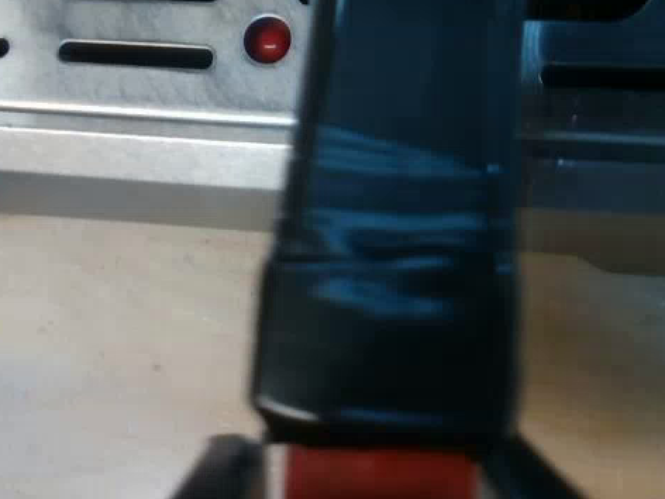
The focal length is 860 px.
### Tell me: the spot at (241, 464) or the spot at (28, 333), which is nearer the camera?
The spot at (241, 464) is closer.

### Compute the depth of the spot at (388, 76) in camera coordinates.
I'd estimate 9.8 centimetres.

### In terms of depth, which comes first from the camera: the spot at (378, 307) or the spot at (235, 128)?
The closer one is the spot at (378, 307).

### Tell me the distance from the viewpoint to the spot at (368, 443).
Looks like 9.0 centimetres.

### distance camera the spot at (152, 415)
It's about 24.9 centimetres away.

